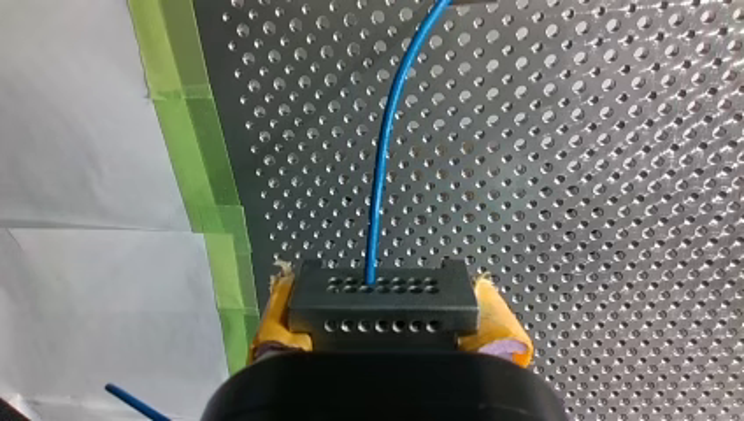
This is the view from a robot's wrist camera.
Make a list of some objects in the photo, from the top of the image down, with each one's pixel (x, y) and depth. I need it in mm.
1. green tape: [165, 30], 396 mm
2. white paper sheet: [83, 144], 448 mm
3. white paper sheet: [83, 311], 545 mm

